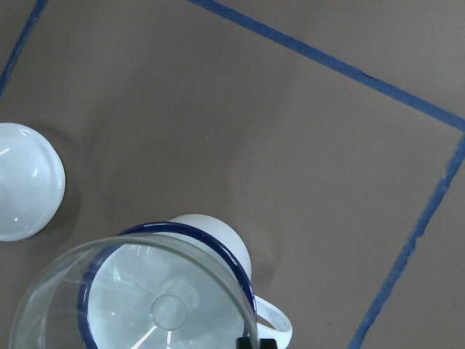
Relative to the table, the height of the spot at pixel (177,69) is 0.000 m.
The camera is 0.298 m above the table.
